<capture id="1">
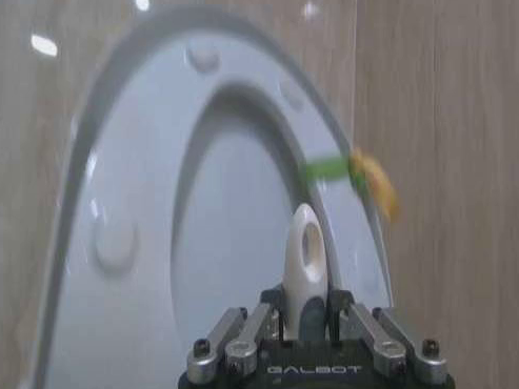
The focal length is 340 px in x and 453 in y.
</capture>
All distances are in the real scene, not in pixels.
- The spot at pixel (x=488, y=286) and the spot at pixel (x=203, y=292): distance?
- 543 millimetres
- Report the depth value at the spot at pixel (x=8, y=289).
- 521 millimetres
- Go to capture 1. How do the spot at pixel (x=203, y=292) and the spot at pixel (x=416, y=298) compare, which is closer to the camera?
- The spot at pixel (x=203, y=292)
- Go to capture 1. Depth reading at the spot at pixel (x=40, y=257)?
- 547 millimetres
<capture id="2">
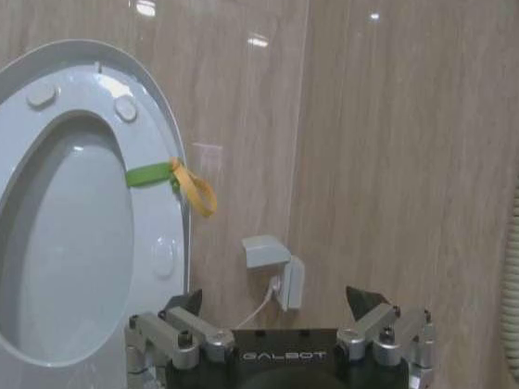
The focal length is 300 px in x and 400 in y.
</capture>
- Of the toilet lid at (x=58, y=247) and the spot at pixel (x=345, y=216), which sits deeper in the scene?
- The spot at pixel (x=345, y=216)
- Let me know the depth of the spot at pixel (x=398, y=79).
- 484 millimetres
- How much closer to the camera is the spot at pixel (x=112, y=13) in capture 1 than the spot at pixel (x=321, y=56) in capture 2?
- 129 millimetres
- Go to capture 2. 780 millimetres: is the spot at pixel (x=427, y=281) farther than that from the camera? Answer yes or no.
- No
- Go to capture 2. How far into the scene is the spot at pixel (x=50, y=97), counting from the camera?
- 501 millimetres
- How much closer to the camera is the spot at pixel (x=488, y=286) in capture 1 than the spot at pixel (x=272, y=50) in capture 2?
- 270 millimetres
